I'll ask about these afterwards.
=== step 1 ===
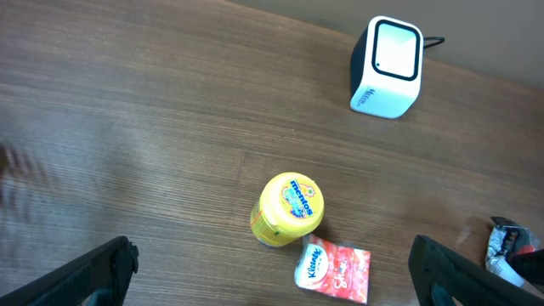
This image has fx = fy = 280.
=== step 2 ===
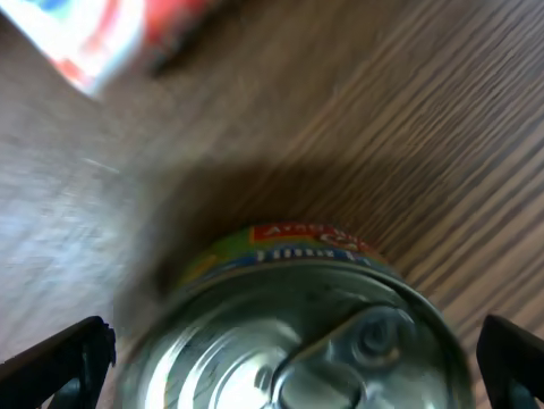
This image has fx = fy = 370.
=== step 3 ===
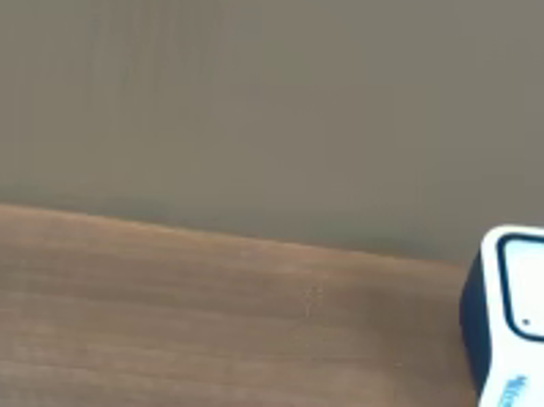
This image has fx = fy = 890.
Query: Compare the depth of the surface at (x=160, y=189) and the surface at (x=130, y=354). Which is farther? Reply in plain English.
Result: The surface at (x=160, y=189) lies farther out.
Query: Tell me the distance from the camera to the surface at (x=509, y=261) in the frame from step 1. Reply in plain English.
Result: 33.2 cm, roughly.
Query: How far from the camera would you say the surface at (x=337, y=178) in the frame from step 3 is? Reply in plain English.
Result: The depth is 73.8 cm.
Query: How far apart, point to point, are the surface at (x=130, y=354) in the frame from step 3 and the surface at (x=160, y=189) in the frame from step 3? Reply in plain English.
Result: Around 17.1 cm, point to point.
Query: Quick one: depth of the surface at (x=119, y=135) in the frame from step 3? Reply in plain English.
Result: Close to 71.2 cm.
